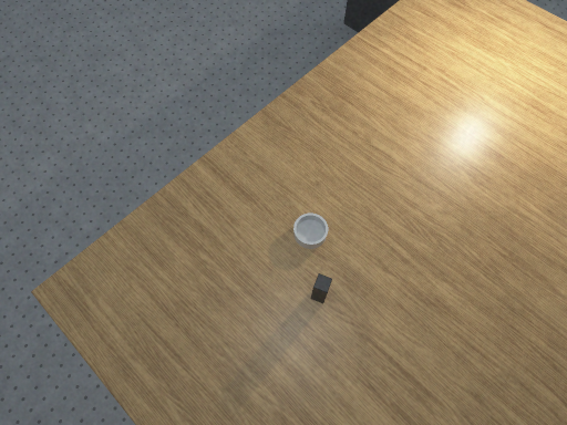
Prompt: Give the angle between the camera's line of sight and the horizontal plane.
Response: ~63°

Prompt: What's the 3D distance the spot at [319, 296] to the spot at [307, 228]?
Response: ~4.9 inches

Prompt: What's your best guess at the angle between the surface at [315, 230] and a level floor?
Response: ~0°

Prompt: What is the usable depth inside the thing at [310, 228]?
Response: ~0.6 inches

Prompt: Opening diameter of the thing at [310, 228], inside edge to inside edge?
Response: ~1.9 inches

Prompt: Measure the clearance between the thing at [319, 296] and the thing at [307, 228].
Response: ~2.4 inches

